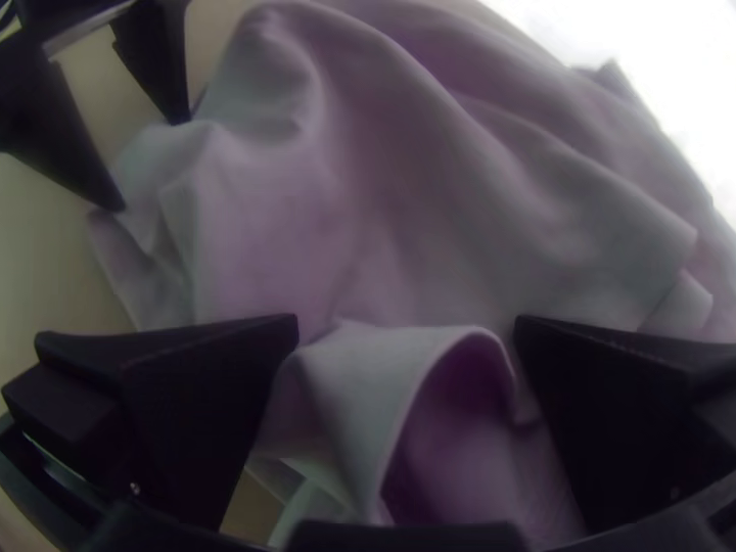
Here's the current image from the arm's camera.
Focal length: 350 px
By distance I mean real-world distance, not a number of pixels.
line length pixel 214,336 to pixel 540,174: 0.136 meters.
line length pixel 520,42 to pixel 499,108: 0.140 meters.
line length pixel 262,376 to pixel 123,170: 0.153 meters.
pixel 195,377 depth (from camera): 0.061 meters.
camera distance difference pixel 540,174 vs pixel 214,336: 0.064 meters.
pixel 123,170 depth from viewpoint: 0.155 meters.
pixel 262,376 distance from viewpoint: 0.088 meters.
nearer item, pixel 520,42 vs pixel 499,108: Pixel 499,108.
